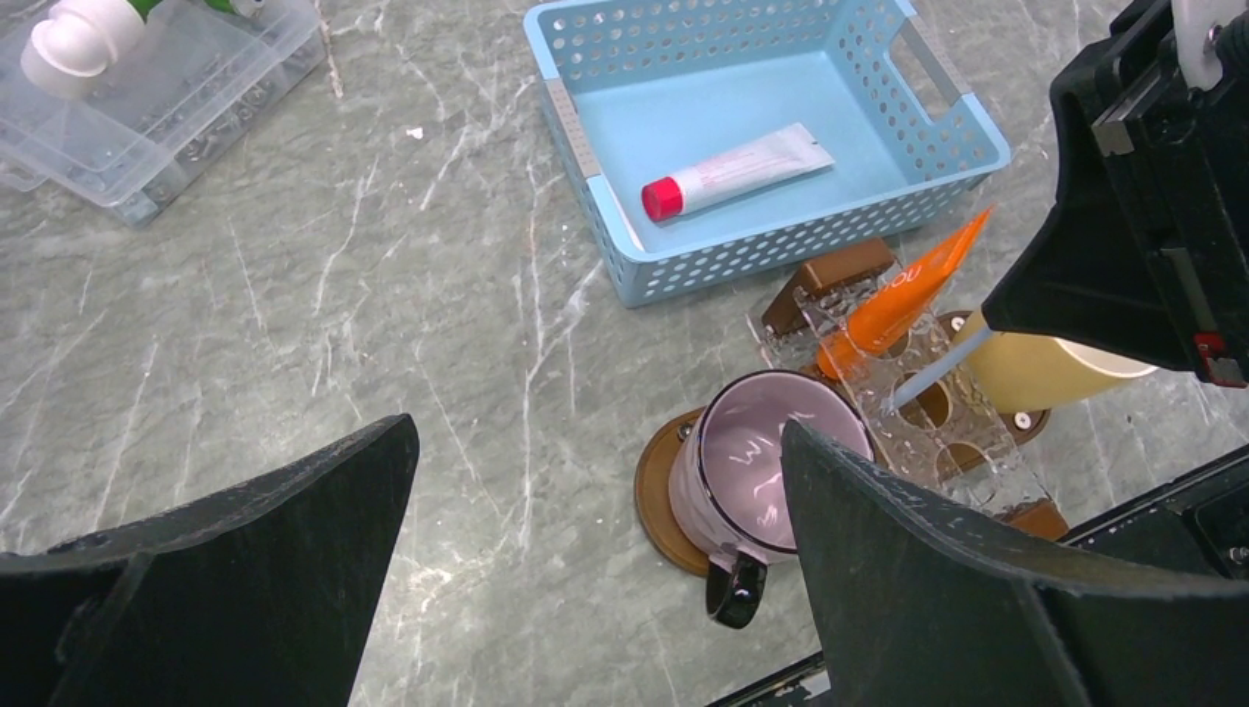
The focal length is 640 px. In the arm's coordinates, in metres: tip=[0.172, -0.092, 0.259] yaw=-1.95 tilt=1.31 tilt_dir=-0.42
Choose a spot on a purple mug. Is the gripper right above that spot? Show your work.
Purple mug: at (709, 497)
Spot straight below the gripper: (544, 559)
Offset right in the picture ≈ 0.067 m
Offset up in the picture ≈ 0.015 m
Picture right, in the arm's axes = (cos(yaw), sin(yaw)) = (cos(-1.95), sin(-1.95)) = (-0.370, -0.929)
Picture up, in the arm's axes = (-sin(yaw), cos(yaw)) = (0.929, -0.370)
Move = offset right · picture right + offset up · picture up = 0.067 · (-0.370, -0.929) + 0.015 · (0.929, -0.370) = (-0.011, -0.068) m
Target = tip + move = (0.172, -0.092) + (-0.011, -0.068) = (0.161, -0.160) m
Length of the move = √((-0.011)² + (-0.068)²) = 0.069 m
Lined up (within 0.02 m)? 0.069 ≥ 0.02, so no
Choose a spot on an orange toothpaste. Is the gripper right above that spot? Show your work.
Orange toothpaste: at (878, 323)
Spot straight below the gripper: (544, 559)
Offset right in the picture ≈ 0.166 m
Offset up in the picture ≈ 0.113 m
Picture right, in the arm's axes = (cos(yaw), sin(yaw)) = (cos(-1.95), sin(-1.95)) = (-0.370, -0.929)
Picture up, in the arm's axes = (-sin(yaw), cos(yaw)) = (0.929, -0.370)
Move = offset right · picture right + offset up · picture up = 0.166 · (-0.370, -0.929) + 0.113 · (0.929, -0.370) = (0.044, -0.196) m
Target = tip + move = (0.172, -0.092) + (0.044, -0.196) = (0.216, -0.288) m
Length of the move = √(0.044² + (-0.196)²) = 0.201 m
Lined up (within 0.02 m)? 0.201 ≥ 0.02, so no
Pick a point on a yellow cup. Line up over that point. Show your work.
Yellow cup: at (1039, 371)
Spot straight below the gripper: (544, 559)
Offset right in the picture ≈ 0.262 m
Offset up in the picture ≈ 0.093 m
Picture right, in the arm's axes = (cos(yaw), sin(yaw)) = (cos(-1.95), sin(-1.95)) = (-0.370, -0.929)
Picture up, in the arm's axes = (-sin(yaw), cos(yaw)) = (0.929, -0.370)
Move = offset right · picture right + offset up · picture up = 0.262 · (-0.370, -0.929) + 0.093 · (0.929, -0.370) = (-0.011, -0.278) m
Target = tip + move = (0.172, -0.092) + (-0.011, -0.278) = (0.161, -0.370) m
Length of the move = √((-0.011)² + (-0.278)²) = 0.278 m
Lined up already (within 0.02 m)? 0.278 ≥ 0.02, so no
